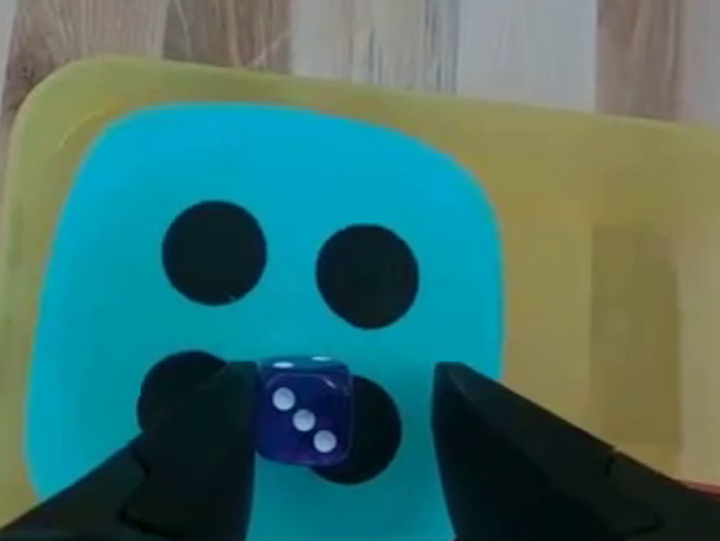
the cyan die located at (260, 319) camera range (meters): 0.113
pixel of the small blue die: (301, 414)
